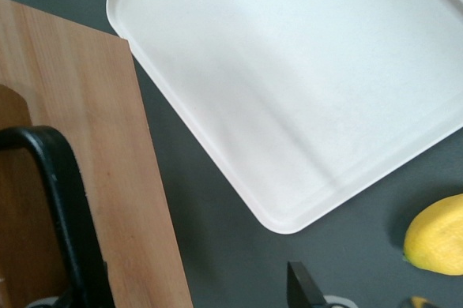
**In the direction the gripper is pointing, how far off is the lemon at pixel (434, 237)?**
9.9 cm.

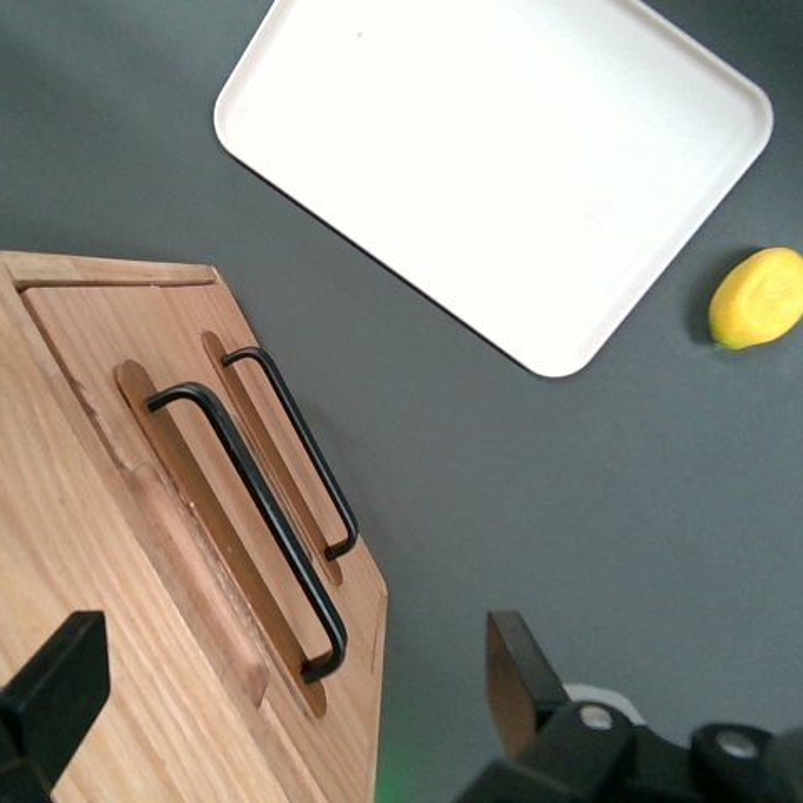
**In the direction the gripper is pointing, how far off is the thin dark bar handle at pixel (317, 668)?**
15.3 cm.

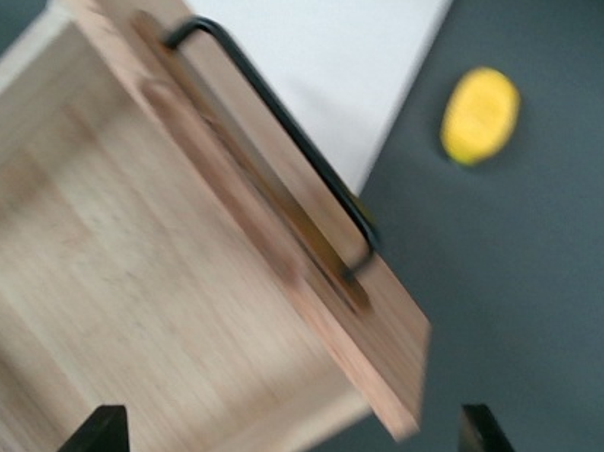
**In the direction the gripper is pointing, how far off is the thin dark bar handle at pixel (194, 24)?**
13.7 cm.

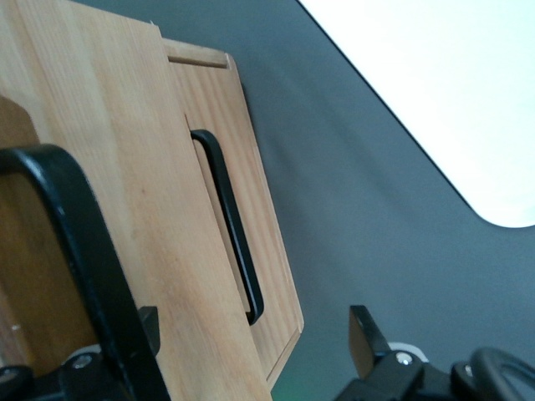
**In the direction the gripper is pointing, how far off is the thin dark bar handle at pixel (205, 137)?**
10.2 cm.

